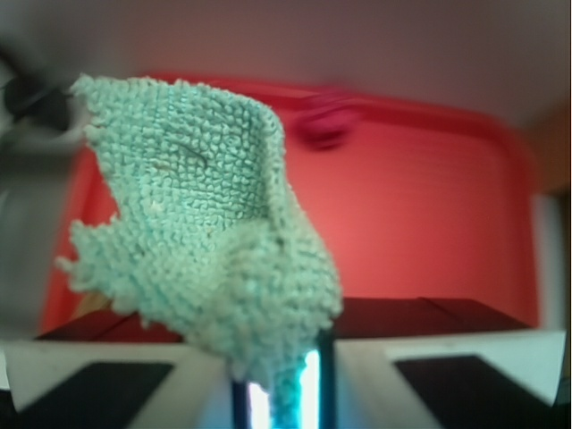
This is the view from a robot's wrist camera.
ok so the spot at pixel <426, 224> and the spot at pixel <60, 315>, which one is further away from the camera in this shot the spot at pixel <426, 224>
How far from the camera would you say the spot at pixel <42, 159> is? 24.8 cm
How far does the camera sit from the spot at pixel <25, 103>? 24.0 cm
Tell me the distance from the camera to the spot at pixel <546, 319>. 23.8 cm
Depth reading at the spot at pixel <500, 253>? 24.7 cm
Give me the depth of the spot at pixel <123, 55>. 26.3 cm
